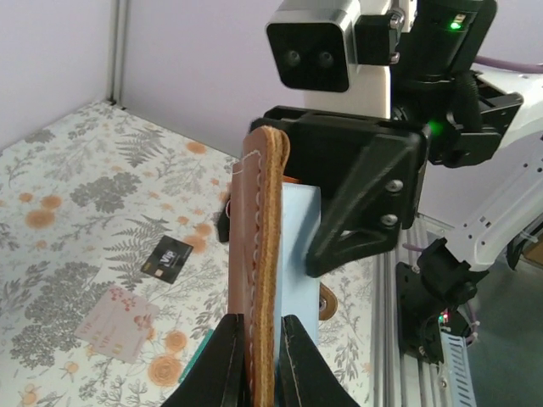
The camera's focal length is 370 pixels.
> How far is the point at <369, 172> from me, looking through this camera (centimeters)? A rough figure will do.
17 cm
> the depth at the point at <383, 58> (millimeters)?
179 mm
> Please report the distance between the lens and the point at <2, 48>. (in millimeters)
546 mm
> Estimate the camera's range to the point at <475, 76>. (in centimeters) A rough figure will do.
32 cm
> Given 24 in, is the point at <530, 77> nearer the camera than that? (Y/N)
Y
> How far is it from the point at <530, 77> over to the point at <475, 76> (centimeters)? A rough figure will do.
5 cm
